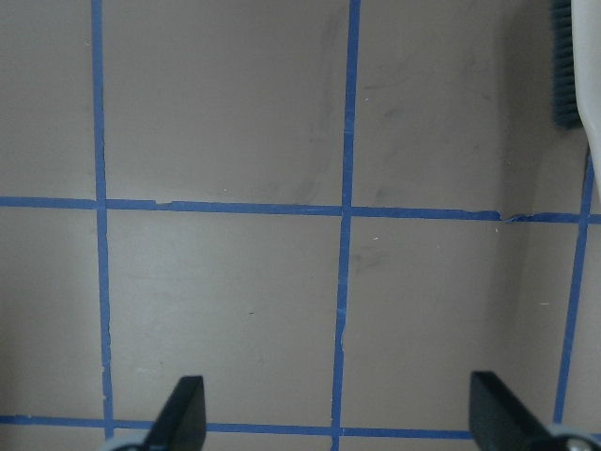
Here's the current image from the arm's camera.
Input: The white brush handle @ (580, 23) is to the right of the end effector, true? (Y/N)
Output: Y.
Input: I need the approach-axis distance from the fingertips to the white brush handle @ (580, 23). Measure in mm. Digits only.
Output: 217
